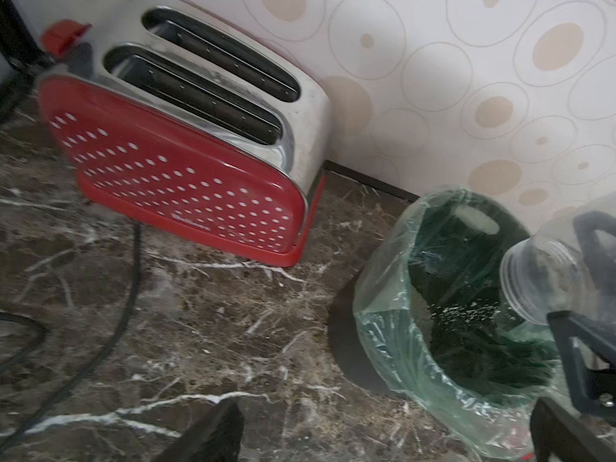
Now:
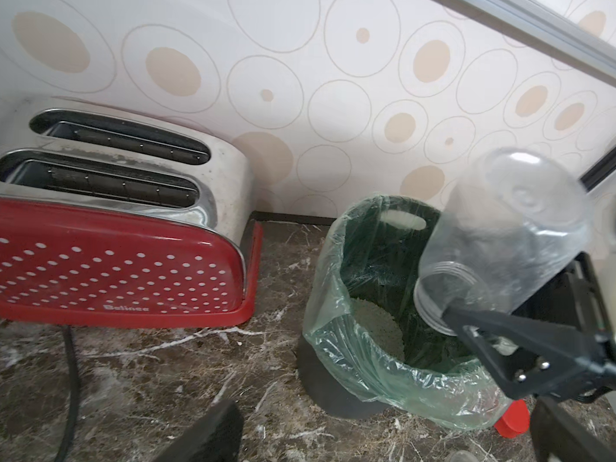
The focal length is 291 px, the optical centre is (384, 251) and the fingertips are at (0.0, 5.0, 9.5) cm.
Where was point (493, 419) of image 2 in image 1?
[517, 456]
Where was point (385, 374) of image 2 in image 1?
[426, 380]
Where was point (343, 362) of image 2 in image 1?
[384, 349]
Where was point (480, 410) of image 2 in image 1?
[510, 446]
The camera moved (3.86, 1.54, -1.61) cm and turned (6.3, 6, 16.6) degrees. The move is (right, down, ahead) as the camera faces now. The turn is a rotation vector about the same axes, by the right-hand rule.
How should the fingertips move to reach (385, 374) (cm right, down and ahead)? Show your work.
Same point in image 1: (426, 380)
Lens distortion: small
Corrected for the turn = (426, 380) rotated by (-6.3, -6, -16.6) degrees = (438, 403)
Disparity in x = 438 − 385 = 53 px
Pixels from centre = 438 − 384 = 54 px
Depth = (focal length × move right − pixels from centre × move ahead) / disparity = (291 × 3.86 − 54 × (-1.61)) / 53 = (1123.26 − (-86.94)) / 53 = 1210.2 / 53 = 22.8 cm
Right of the camera ≈ 0.1 cm
Down from the camera ≈ 9.1 cm
Offset = (right, down, depth) − fingertips = (0.1, 9.1, 22.8) − (0.0, 5.0, 9.5) = (0.1, 4.1, 13.3) cm
Between the fingers? no
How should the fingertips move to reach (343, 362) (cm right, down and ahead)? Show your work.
Same point in image 1: (384, 349)
Lens distortion: small
Corrected for the turn = (384, 349) rotated by (-6.3, -6, -16.6) degrees = (387, 386)
Disparity in x = 387 − 343 = 44 px
Pixels from centre = 387 − 384 = 3 px
Depth = (focal length × move right − pixels from centre × move ahead) / disparity = (291 × 3.86 − 3 × (-1.61)) / 44 = (1123.26 − (-4.83)) / 44 = 1128.09 / 44 = 25.6 cm
Right of the camera ≈ -3.6 cm
Down from the camera ≈ 9.1 cm
Offset = (right, down, depth) − fingertips = (-3.6, 9.1, 25.6) − (0.0, 5.0, 9.5) = (-3.6, 4.1, 16.1) cm
Between the fingers? no
